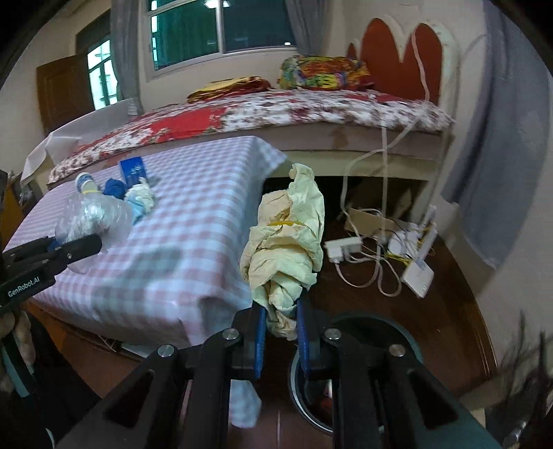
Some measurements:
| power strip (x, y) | (346, 247) |
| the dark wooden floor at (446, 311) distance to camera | 55.7 centimeters |
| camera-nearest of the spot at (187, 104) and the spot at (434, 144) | The spot at (434, 144) |
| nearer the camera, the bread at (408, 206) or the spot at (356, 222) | Not in frame |
